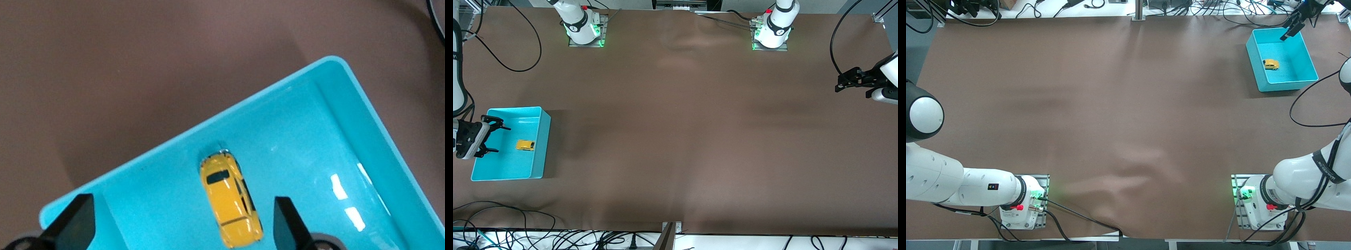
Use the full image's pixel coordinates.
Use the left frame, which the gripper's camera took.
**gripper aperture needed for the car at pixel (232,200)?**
Approximately 4.4 centimetres.

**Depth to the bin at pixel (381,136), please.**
Approximately 24.4 centimetres.

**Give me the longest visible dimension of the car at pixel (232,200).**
Approximately 10.4 centimetres.

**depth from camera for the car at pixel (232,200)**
Approximately 33.1 centimetres.

